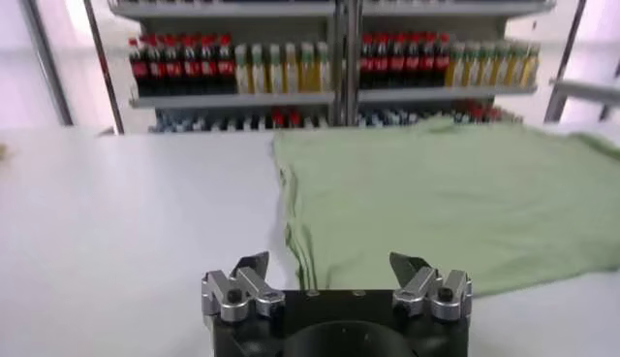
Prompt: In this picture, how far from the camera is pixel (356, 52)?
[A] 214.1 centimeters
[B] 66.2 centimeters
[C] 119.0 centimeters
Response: [C]

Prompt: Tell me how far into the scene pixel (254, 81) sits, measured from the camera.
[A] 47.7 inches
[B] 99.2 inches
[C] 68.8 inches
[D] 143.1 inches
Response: [A]

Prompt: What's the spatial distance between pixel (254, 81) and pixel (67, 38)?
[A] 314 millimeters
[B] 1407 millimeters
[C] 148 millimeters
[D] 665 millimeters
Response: [B]

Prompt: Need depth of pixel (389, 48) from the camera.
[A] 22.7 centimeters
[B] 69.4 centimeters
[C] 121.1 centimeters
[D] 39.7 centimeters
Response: [C]

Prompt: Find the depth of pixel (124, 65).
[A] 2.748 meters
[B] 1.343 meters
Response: [B]

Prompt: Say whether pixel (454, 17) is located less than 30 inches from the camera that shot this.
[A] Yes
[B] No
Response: [B]

